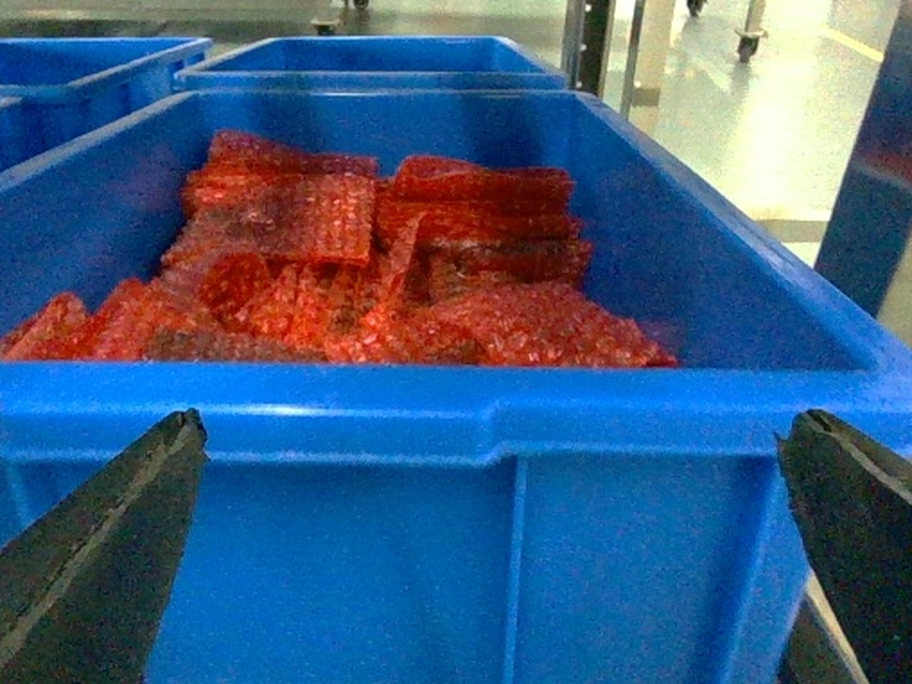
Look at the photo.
> Give me the fingertip distance to the large blue bin at pixel 404,523. Answer in a sentence.
The gap is 11 centimetres.
